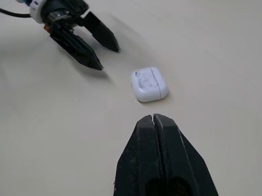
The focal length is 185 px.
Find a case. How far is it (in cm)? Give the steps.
Pixel: (148, 84)
Edge pixels: (133, 90), (164, 78)
Span in pixels = √((164 − 133)² + (90 − 78)²) = 33 px
True span ≈ 4.4 cm
Depth = focal length × true span / span in pixels = 185 × 4.4 / 33 = 24.7 cm
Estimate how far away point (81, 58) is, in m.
0.250
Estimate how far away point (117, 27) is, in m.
0.340
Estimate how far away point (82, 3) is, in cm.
25.2
